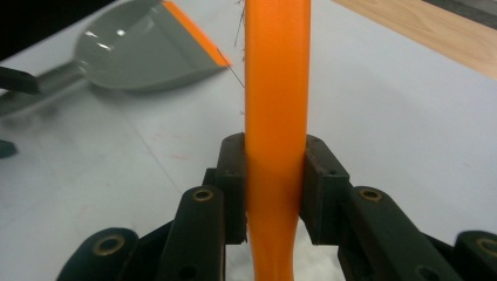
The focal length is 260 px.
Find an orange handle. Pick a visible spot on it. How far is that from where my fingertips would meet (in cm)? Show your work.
Where the fingertips would meet: pixel (268, 159), depth ≈ 11.2 cm
Orange handle: pixel (278, 18), depth ≈ 8.1 cm
Forward = object depth - fingertip depth = 8.1 - 11.2 = -3.1 cm
Right of the fingertips ≈ 0.1 cm
Down from the fingertips ≈ -4.8 cm
Straight-line distance = √(forward² + right² + down²) = √((-3.1)² + 0.1² + (-4.8)²) = 5.7 cm
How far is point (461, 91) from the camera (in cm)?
24.3
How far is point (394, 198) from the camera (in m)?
0.203
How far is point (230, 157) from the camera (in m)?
0.087
